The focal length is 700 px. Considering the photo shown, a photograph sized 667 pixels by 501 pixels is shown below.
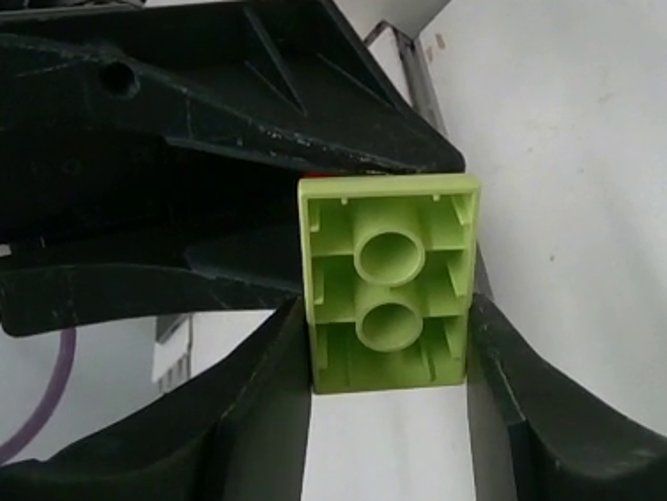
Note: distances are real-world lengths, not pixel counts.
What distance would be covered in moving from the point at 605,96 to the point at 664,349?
0.719ft

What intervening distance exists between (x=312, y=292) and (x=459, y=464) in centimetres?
45.4

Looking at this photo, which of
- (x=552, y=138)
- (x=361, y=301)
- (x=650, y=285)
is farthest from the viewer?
(x=552, y=138)

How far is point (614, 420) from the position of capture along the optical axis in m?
0.08

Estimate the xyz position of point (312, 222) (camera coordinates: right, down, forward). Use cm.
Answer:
(-0.4, -0.5, 12.9)

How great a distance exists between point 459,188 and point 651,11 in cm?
50.4

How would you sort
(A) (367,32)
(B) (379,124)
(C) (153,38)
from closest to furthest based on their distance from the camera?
1. (B) (379,124)
2. (C) (153,38)
3. (A) (367,32)

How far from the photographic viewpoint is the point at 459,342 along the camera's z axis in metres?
0.14

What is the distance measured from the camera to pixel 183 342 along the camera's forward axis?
3.559 ft

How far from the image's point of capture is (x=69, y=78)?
6.63 inches

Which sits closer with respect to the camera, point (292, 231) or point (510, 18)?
point (292, 231)

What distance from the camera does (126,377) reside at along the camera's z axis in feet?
3.78

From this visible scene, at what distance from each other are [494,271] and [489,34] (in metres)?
0.27

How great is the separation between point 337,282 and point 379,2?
2.611 feet

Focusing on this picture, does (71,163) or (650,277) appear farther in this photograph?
(650,277)

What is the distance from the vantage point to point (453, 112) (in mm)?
709

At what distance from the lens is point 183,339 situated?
1.09m

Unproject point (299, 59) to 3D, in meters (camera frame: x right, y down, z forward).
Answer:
(-0.009, -0.053, 0.196)

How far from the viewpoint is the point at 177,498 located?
0.06m

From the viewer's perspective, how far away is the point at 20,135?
0.19 meters

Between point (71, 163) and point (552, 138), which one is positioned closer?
point (71, 163)

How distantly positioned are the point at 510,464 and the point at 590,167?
1.656 feet

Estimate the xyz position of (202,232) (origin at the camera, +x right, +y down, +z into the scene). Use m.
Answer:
(-0.036, -0.005, 0.203)
